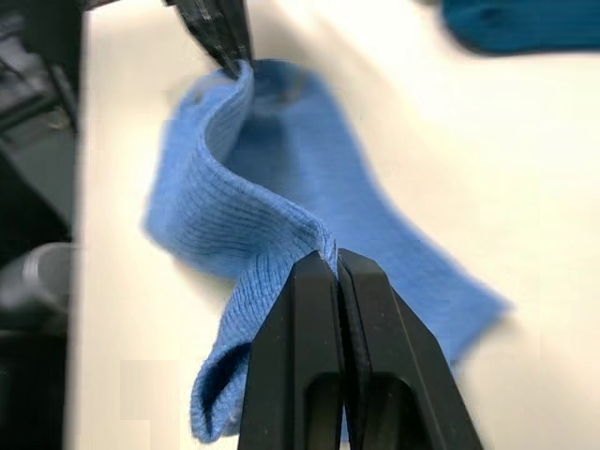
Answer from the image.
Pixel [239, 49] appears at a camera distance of 0.177 metres.
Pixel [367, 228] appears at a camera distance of 0.156 metres.
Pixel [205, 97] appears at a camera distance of 0.190 metres.
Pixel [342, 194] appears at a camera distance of 0.170 metres.
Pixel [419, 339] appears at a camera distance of 0.064 metres.
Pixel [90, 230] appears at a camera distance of 0.202 metres.
